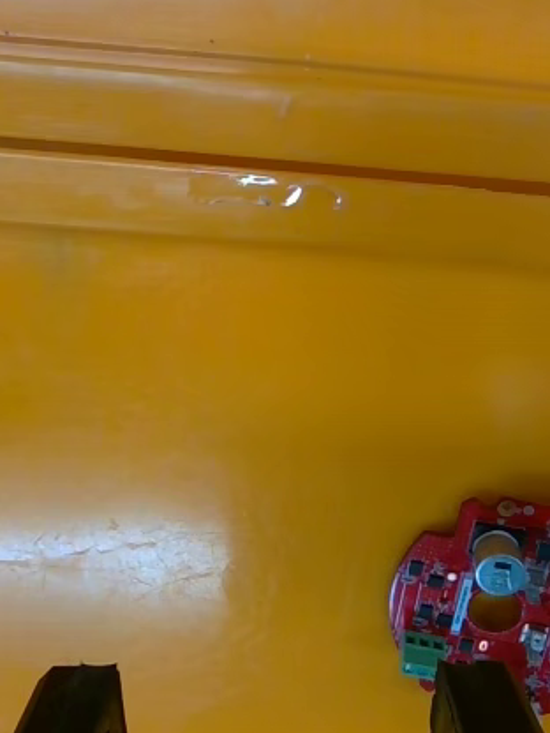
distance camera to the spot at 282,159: 135 mm
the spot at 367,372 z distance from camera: 220 mm
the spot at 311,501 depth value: 239 mm
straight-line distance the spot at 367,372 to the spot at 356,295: 26 mm
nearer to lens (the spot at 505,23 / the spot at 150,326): The spot at 505,23
